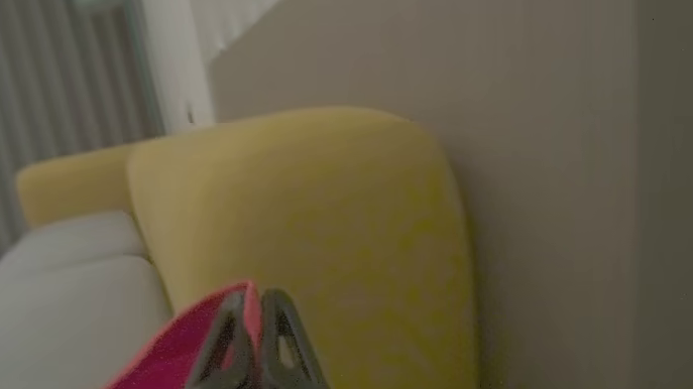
The distance of the surface at (552, 193) from the surface at (4, 123) is about 3.54 m.
The range from the camera to the surface at (588, 153) is 0.45 m.
Comparing the surface at (191, 100) with the surface at (481, 146), the object at greater depth is the surface at (191, 100).
From the viewpoint of this photo, the surface at (414, 1) is 0.62 m away.
The distance between the lens and the surface at (552, 193) is 0.49 m.
